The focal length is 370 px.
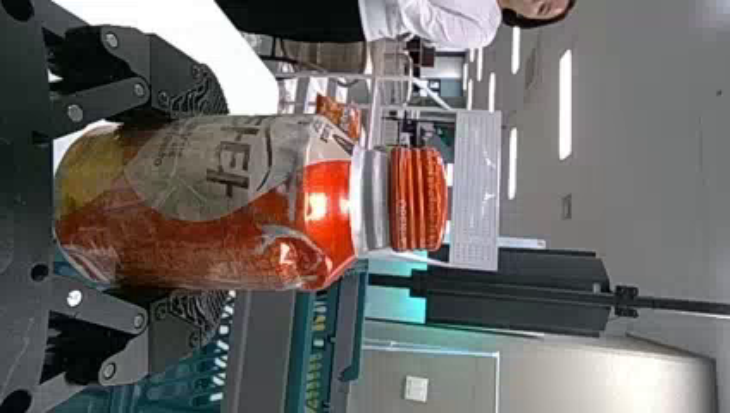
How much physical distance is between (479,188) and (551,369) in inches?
48.56

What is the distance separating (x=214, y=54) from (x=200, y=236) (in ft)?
1.79

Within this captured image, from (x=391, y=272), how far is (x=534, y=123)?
13.726 ft

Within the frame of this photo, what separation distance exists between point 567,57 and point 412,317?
389.5 cm

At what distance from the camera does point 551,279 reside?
4.816 ft

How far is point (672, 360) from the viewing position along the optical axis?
1.99 m

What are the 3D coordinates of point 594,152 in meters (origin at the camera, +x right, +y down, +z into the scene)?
(2.236, -0.514, 3.604)

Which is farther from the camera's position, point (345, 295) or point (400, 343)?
point (400, 343)

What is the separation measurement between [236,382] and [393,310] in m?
2.08

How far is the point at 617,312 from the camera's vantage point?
139.3 cm

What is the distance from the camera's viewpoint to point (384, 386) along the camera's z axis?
2167 millimetres

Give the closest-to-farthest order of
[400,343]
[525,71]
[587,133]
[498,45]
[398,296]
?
[400,343]
[398,296]
[587,133]
[525,71]
[498,45]

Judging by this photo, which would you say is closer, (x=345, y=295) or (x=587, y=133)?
(x=345, y=295)

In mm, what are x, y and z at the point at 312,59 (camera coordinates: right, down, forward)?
(-304, -841, 2147)

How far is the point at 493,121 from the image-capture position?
159.8 cm

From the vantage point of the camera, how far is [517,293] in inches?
56.81

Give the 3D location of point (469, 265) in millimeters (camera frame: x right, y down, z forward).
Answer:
(424, 248, 1518)

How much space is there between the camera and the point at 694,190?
232.5 cm

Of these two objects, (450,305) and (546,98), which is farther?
(546,98)

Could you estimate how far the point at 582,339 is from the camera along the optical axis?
2.21 metres

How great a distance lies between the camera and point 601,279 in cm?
145.7

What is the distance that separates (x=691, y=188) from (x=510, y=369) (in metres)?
1.65

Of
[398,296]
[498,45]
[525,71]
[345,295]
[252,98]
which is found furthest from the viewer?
[498,45]
